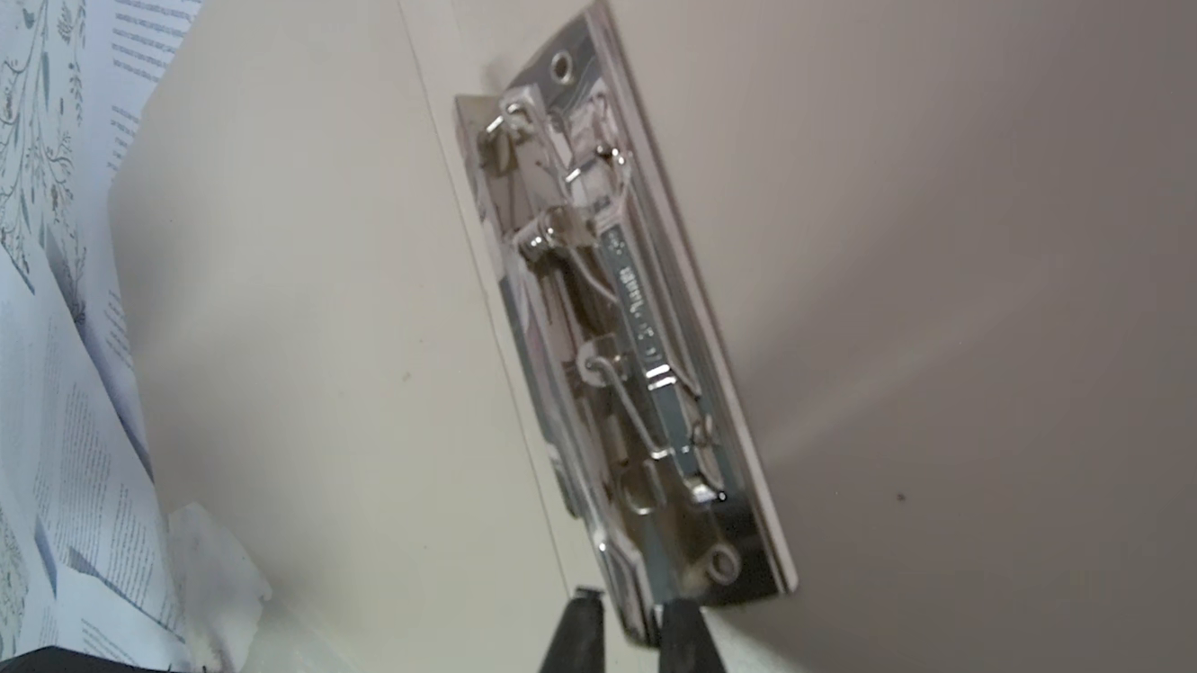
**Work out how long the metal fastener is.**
9.9 centimetres.

